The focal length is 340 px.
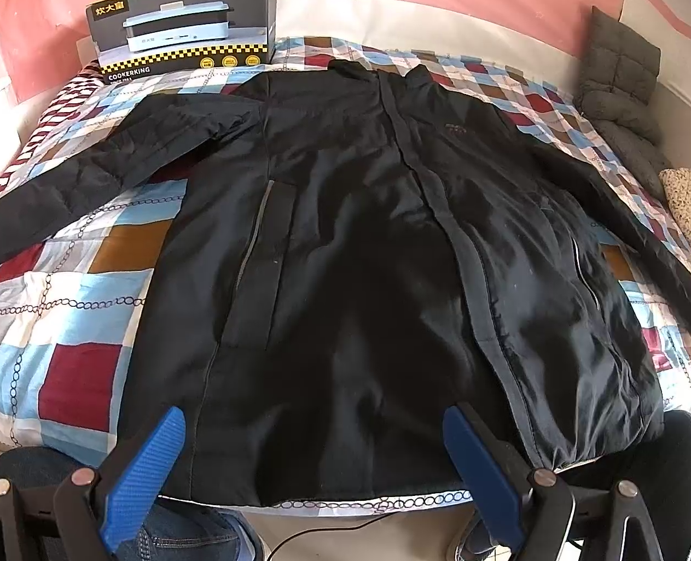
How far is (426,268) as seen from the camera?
0.246 metres

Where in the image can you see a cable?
[317, 530]

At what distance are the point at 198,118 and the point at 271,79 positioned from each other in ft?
0.682

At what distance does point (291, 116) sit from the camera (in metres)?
0.416

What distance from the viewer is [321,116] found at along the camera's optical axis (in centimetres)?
43.1

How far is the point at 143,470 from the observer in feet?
0.225

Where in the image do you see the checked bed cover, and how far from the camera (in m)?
[42,328], 0.202 m

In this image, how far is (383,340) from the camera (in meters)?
0.209

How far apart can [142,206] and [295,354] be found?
0.837ft

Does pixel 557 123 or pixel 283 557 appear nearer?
pixel 283 557

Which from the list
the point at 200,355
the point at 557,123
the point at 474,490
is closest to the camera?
the point at 474,490

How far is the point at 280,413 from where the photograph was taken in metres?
0.178

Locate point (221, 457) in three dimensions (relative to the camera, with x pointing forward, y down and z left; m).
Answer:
(0.158, 0.098, 0.067)

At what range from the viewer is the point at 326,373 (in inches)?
7.57

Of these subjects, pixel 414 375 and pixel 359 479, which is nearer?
pixel 359 479

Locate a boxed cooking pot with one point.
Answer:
(185, 22)

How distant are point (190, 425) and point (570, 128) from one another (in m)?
1.010

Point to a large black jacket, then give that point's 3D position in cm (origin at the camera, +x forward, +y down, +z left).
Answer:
[360,262], at (26.0, -1.4, -1.2)

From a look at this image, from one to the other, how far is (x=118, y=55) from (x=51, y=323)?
0.712 meters

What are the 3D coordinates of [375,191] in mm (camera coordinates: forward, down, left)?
(308, -84, -29)

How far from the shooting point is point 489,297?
0.238m
